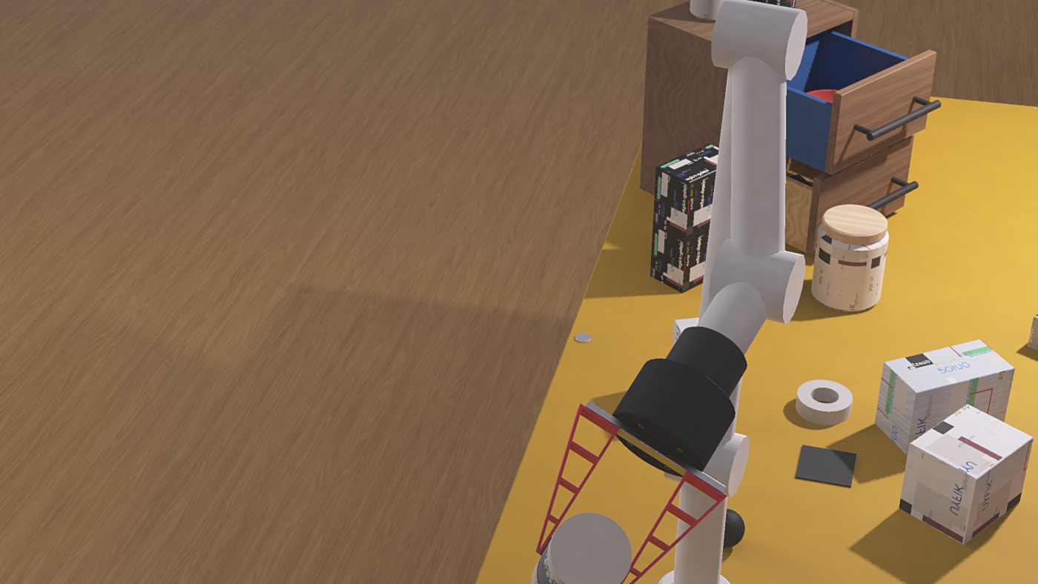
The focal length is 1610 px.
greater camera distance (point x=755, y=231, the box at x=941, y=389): The box at x=941, y=389
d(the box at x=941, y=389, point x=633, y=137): 2.7 m
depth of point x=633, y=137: 4.4 m
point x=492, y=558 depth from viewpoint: 1.6 m
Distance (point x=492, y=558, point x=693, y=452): 0.5 m
